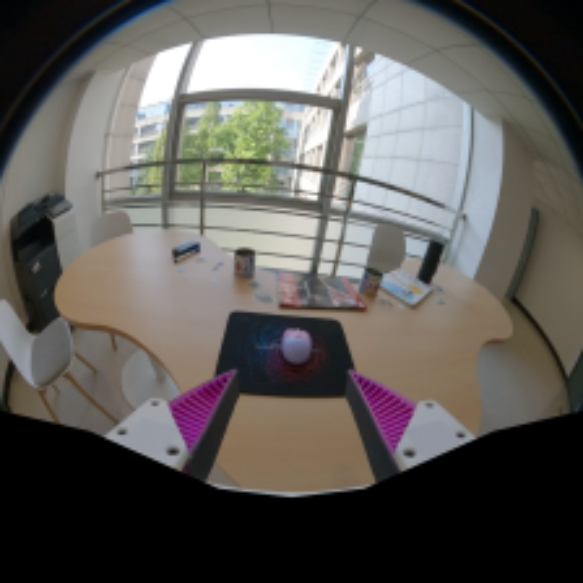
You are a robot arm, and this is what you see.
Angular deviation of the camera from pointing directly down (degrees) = 59
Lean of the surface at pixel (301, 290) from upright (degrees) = 90
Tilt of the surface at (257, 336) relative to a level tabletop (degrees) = 1
